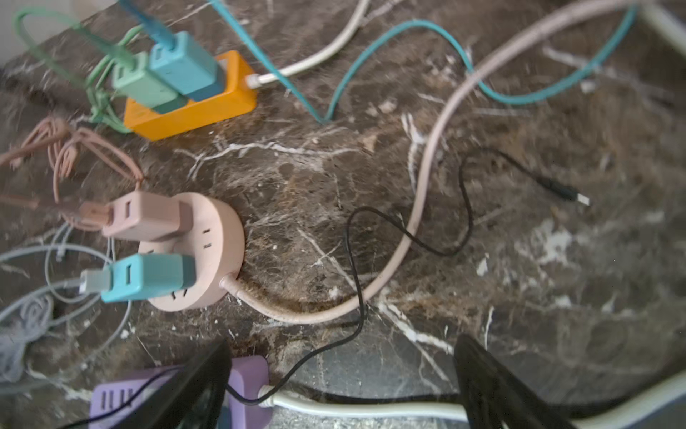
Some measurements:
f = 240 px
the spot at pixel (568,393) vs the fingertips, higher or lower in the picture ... lower
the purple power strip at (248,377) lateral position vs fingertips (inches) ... 2.7 to the left
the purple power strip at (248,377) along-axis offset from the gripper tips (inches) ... 1.9
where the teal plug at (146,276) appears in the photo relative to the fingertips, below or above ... above
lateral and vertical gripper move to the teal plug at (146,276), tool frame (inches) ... 5.3 to the left, 1.0 down
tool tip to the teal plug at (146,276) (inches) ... 6.1
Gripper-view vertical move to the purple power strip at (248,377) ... down
